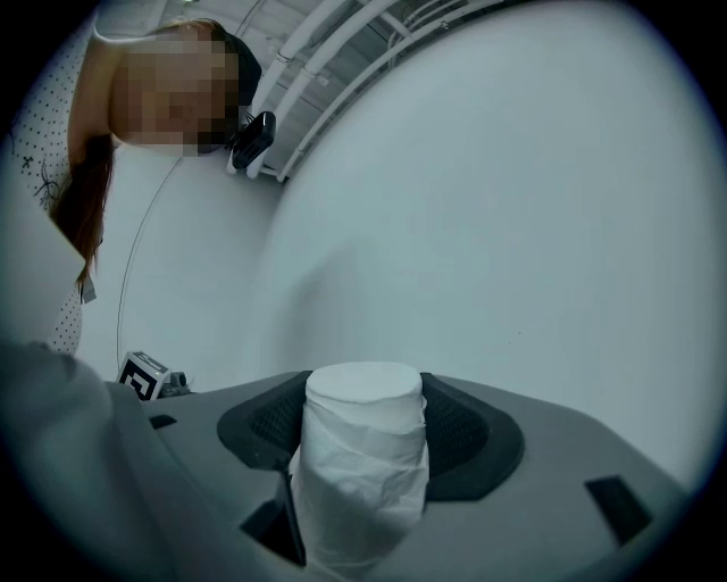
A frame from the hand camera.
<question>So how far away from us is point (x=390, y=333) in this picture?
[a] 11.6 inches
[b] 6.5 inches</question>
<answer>[b] 6.5 inches</answer>
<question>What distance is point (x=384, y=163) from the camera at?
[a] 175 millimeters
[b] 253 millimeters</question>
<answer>[b] 253 millimeters</answer>
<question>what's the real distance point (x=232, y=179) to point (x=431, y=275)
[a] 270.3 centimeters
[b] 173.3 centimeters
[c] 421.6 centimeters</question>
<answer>[b] 173.3 centimeters</answer>
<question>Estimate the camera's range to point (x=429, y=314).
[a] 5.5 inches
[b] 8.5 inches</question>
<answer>[a] 5.5 inches</answer>
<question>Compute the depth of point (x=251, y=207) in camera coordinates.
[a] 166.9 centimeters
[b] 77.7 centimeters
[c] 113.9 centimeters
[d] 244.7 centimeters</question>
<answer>[c] 113.9 centimeters</answer>
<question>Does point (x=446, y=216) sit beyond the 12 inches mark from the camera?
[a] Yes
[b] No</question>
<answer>[b] No</answer>
